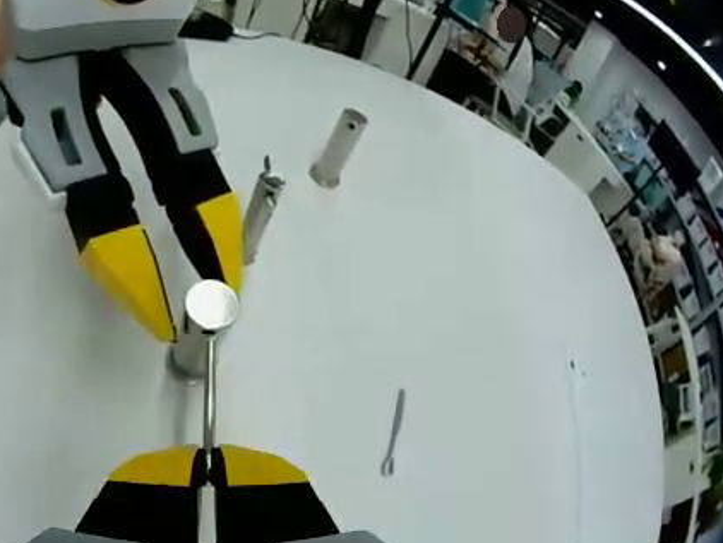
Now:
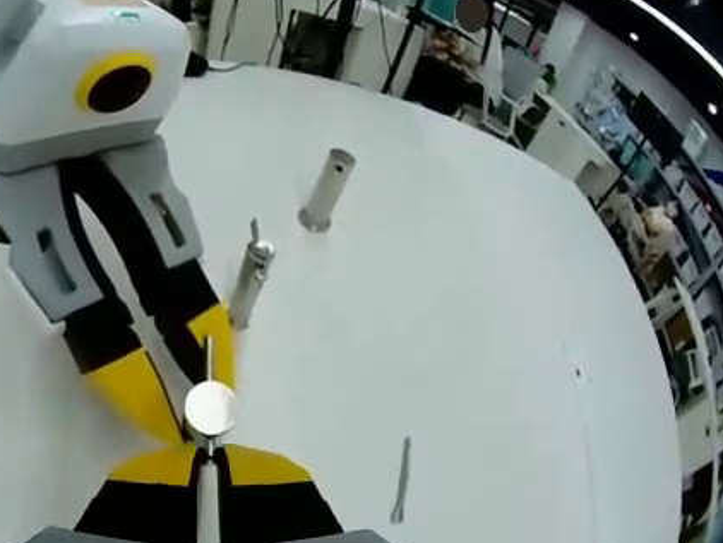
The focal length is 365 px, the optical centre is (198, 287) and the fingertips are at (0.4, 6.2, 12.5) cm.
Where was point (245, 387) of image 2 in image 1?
[246, 316]
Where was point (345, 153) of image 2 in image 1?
[358, 114]
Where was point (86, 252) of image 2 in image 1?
[97, 134]
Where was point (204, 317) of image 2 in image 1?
[214, 204]
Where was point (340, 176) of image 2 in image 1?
[352, 134]
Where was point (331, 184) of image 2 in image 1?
[343, 141]
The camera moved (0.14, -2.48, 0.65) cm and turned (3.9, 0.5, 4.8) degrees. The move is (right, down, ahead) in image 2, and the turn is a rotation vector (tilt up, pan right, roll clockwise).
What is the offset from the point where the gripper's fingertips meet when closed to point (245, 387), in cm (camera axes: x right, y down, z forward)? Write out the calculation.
Match in image 1: (246, 316)
Lens distortion: small
Without the rotation = (246, 316) rotated by (-3.9, -0.5, -4.8) degrees = (246, 337)
Disparity in y = 337 − 387 = -50 px
Pixels from centre = 337 − 287 = 50 px
Depth = (focal length × move down − pixels from centre × move ahead) ÷ disparity = (365 × (-2.48) − 50 × 0.65) ÷ (-50) = (-905.2 − 32.5) ÷ (-50) = -937.7 ÷ (-50) = 18.8 cm
Right of the camera ≈ 2.5 cm
Down from the camera ≈ 5.4 cm
From the fingertips = (right, down, depth) − fingertips = (2.5, 5.4, 18.8) − (0.4, 6.2, 12.5) = (2.1, -0.8, 6.3) cm
Between the fingers? no
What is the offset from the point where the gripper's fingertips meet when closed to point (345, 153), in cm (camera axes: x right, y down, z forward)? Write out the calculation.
Match in image 1: (358, 114)
Lens distortion: too large to triangulate
Depth ≈ 22.3 cm
Right of the camera ≈ 10.0 cm
Down from the camera ≈ -9.2 cm
From the fingertips = (right, down, depth) − fingertips = (10.0, -9.2, 22.3) − (0.4, 6.2, 12.5) = (9.6, -15.4, 9.8) cm
Between the fingers? no
